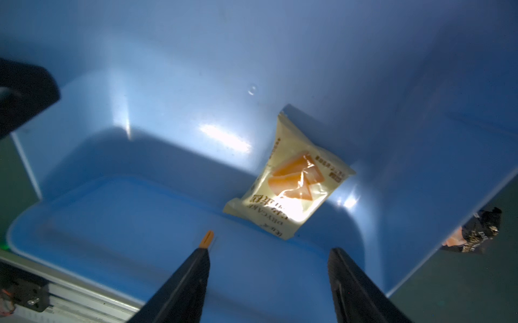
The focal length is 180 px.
the pale yellow packet in-plane TCP correction = 25 millimeters right, 23 millimeters up.
jaw tips to the pale yellow packet forward along the approach axis = 49 millimeters.
